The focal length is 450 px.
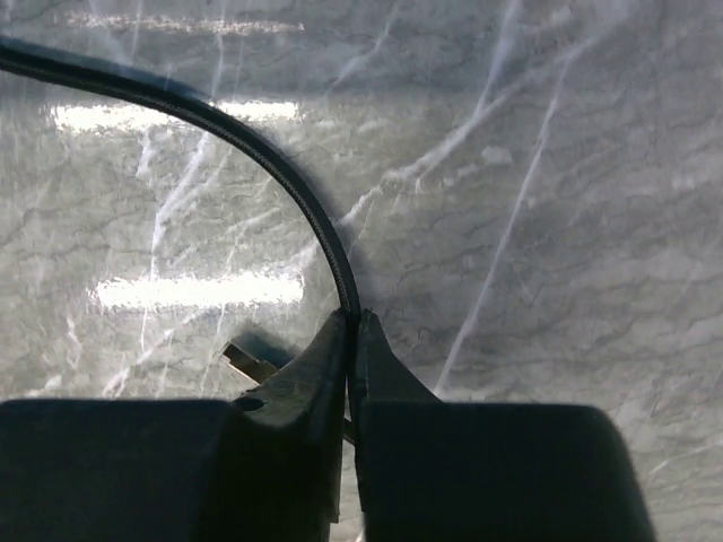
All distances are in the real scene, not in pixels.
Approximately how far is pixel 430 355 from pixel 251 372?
6.3cm

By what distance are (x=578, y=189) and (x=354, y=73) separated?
3.01 inches

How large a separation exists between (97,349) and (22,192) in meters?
0.057

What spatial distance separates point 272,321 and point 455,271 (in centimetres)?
6.4

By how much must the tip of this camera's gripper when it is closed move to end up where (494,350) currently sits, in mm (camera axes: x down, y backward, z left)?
(10, -5, -48)

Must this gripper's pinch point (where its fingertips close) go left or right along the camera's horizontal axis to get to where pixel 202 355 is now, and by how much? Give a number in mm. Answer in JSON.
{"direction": "left", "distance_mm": 54}

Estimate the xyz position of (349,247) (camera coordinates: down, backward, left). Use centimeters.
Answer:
(-0.7, -14.3, 0.6)

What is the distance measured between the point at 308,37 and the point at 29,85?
0.276 ft

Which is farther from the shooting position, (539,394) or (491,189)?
(539,394)

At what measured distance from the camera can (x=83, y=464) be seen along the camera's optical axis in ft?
0.103

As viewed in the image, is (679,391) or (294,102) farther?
(679,391)

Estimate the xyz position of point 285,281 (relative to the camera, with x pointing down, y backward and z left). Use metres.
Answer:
(0.004, -0.147, 0.028)

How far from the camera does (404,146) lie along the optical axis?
13.3 cm

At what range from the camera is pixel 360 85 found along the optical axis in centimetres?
12.8

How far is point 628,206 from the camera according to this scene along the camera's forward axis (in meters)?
0.138

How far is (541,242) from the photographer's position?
0.142 m

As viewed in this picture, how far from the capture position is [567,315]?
0.149m

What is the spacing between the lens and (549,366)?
155 millimetres

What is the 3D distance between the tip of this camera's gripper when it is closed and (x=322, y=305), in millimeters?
12

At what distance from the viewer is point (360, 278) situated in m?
0.147

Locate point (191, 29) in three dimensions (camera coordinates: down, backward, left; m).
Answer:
(-0.068, -0.125, 0.050)

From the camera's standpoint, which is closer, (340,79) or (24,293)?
(340,79)

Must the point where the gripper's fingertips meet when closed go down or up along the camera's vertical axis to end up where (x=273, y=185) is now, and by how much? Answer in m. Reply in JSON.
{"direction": "up", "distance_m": 0.044}

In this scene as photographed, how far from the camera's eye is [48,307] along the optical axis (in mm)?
152

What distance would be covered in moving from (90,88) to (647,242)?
0.578 feet
